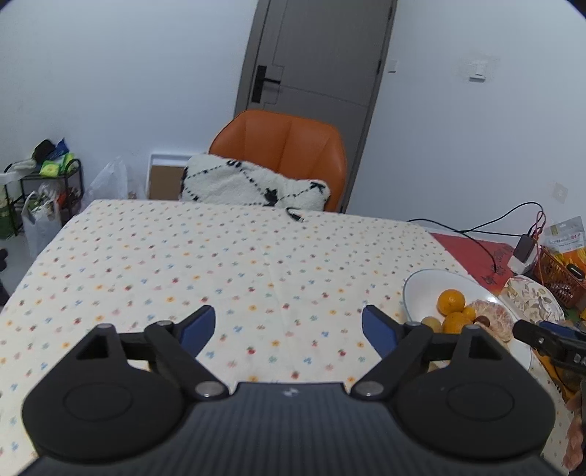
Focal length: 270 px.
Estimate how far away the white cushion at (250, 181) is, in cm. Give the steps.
True size ≈ 48.3 cm
Endpoints: (182, 175), (330, 189)
Size in the image = sqrt((330 - 182)^2 + (189 - 175)^2) = 149 px
Depth = focal length * true size / size in the image = 270 * 48.3 / 149 = 87.5 cm
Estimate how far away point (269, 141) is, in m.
0.929
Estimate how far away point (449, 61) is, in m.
0.943
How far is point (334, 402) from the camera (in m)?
0.055
